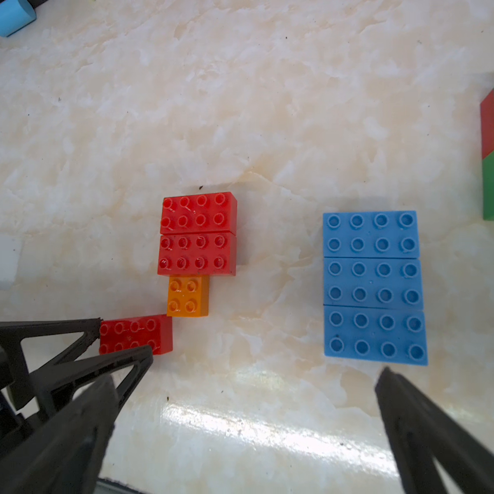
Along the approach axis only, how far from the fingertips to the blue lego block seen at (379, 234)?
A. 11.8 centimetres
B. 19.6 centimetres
A. 11.8 centimetres
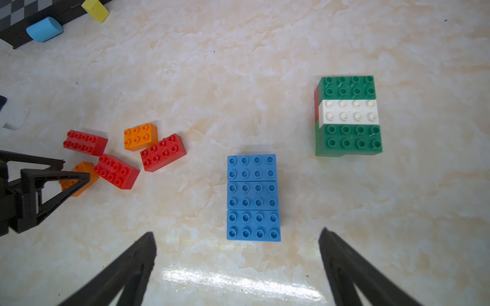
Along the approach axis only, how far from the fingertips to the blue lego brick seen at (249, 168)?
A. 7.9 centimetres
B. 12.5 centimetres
B. 12.5 centimetres
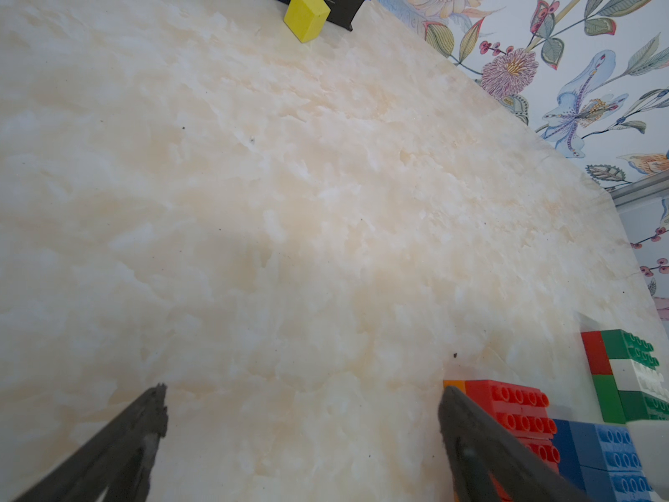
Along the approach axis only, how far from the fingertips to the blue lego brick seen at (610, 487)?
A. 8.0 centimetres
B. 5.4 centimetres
B. 5.4 centimetres
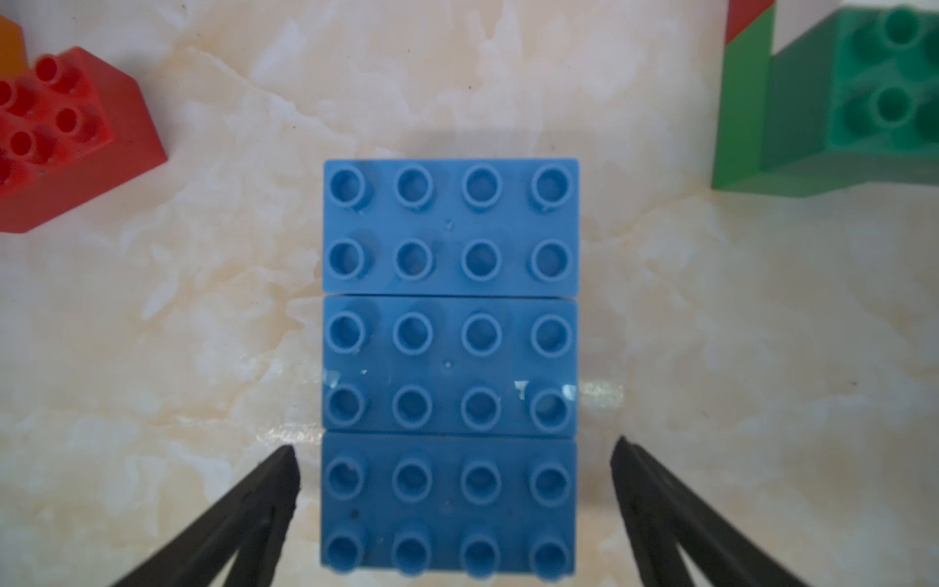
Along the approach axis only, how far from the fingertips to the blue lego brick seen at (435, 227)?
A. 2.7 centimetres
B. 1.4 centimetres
B. 1.4 centimetres
